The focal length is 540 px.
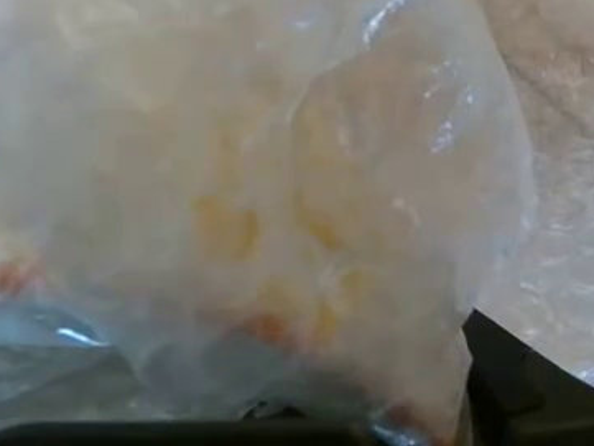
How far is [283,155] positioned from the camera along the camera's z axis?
0.14 metres

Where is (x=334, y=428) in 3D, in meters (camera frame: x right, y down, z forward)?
(0.003, 0.013, 0.034)

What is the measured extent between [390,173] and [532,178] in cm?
3.5

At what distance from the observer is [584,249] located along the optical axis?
0.13m

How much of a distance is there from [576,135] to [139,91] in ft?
0.37

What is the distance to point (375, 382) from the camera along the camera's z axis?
0.07 m

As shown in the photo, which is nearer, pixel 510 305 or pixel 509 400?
pixel 509 400

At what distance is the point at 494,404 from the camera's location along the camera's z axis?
60 millimetres

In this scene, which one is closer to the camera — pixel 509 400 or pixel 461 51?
pixel 509 400

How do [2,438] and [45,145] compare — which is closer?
[2,438]

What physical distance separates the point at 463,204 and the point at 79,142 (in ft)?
0.35

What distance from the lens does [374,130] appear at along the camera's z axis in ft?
0.44

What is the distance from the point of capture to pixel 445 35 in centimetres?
11.9

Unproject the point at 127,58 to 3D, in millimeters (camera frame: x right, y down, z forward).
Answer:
(-44, -43, 145)

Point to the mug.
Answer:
(280, 232)

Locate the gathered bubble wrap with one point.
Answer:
(402,389)

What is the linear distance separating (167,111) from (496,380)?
11.2cm

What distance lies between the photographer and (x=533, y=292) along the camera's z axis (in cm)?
13.9

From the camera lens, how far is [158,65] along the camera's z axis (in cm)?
14.4
